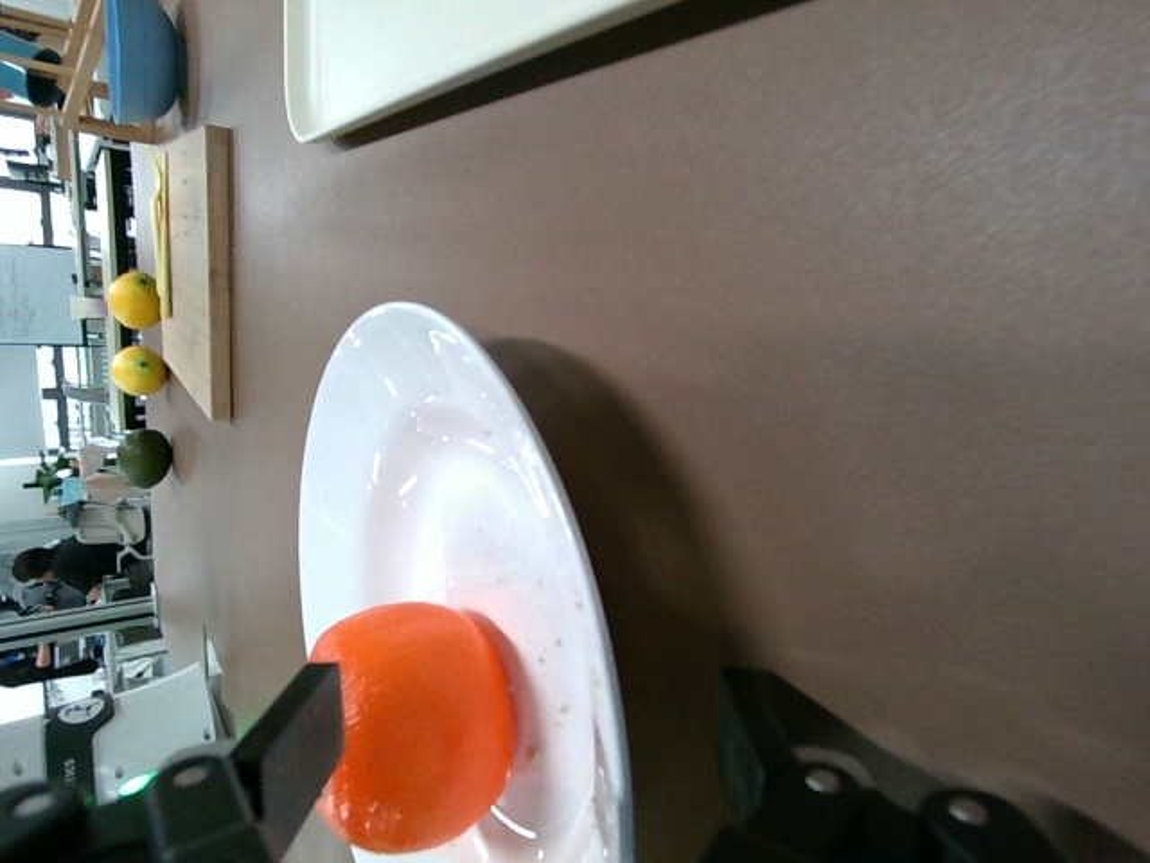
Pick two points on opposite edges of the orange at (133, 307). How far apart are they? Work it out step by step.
Actual size: about 7.0 cm
Opposite edges: (130, 272), (135, 327)
Size in pixels = sqrt((135 - 130)^2 + (327 - 272)^2) = 55 px
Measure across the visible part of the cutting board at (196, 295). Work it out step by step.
Actual size: about 23.9 cm
Opposite edges: (196, 130), (196, 401)
Size in pixels = 401 - 130 = 271 px
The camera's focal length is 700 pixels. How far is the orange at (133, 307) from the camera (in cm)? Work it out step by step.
Depth = focal length * actual size / size in pixels = 700 * 7.0 / 55 = 89.1 cm
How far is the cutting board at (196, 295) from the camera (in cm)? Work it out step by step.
Depth = focal length * actual size / size in pixels = 700 * 23.9 / 271 = 61.7 cm
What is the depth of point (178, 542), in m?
0.95
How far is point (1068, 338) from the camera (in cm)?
10.0
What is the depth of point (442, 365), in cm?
21.1
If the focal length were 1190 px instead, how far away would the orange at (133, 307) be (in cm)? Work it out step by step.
Depth = focal length * actual size / size in pixels = 1190 * 7.0 / 55 = 151.5 cm
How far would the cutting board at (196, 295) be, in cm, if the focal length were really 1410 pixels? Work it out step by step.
Depth = focal length * actual size / size in pixels = 1410 * 23.9 / 271 = 124.4 cm
